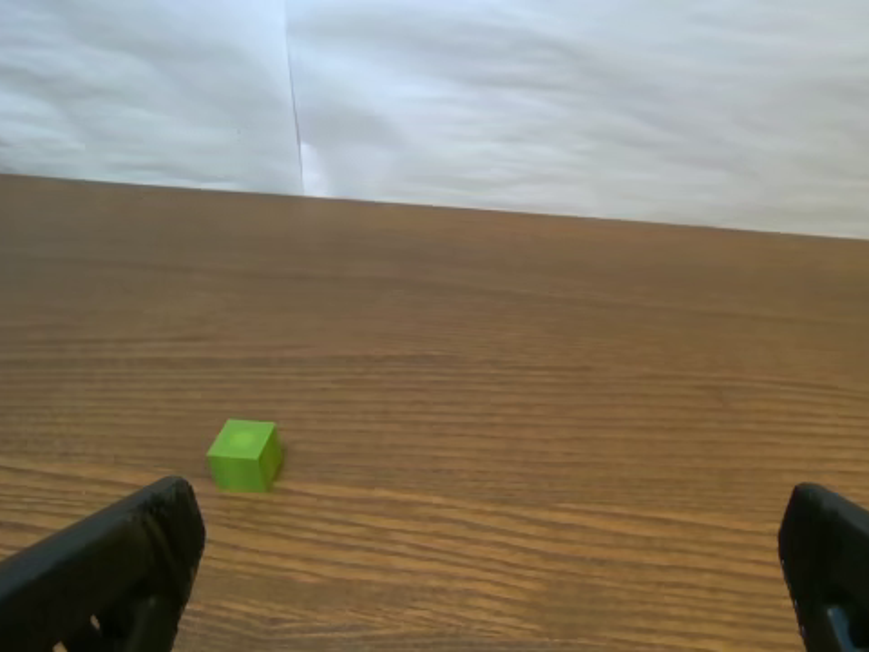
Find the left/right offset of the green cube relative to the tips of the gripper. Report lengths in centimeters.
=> 12.8 cm left
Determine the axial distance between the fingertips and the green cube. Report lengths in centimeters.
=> 16.6 cm
